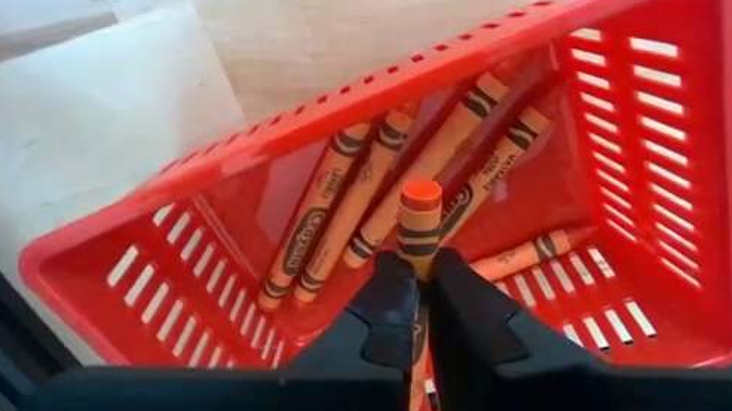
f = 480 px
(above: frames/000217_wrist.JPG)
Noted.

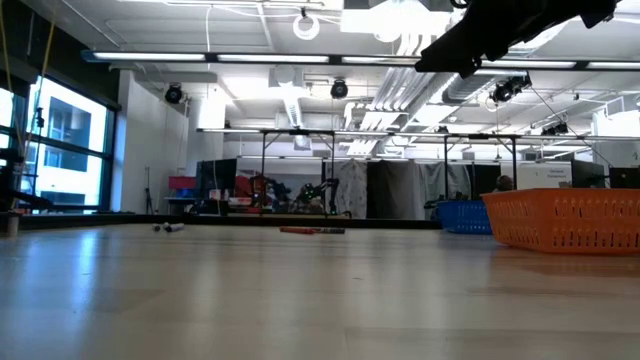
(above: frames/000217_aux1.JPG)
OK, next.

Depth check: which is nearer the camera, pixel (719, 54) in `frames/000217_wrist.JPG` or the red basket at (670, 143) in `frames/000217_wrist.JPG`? Going with pixel (719, 54) in `frames/000217_wrist.JPG`.
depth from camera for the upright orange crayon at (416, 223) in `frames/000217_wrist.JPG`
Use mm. Estimated at 95 mm.
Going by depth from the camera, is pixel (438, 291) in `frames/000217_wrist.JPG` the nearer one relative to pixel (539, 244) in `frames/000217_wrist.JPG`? Yes
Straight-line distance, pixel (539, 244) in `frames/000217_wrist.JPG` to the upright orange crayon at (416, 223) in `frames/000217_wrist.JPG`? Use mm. My estimate is 99 mm.
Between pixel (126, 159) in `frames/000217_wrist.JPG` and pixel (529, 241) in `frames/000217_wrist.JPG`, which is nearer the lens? Pixel (126, 159) in `frames/000217_wrist.JPG` is closer.
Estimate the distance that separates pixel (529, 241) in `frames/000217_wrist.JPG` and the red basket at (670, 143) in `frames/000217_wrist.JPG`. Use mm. About 70 mm, straight-line.
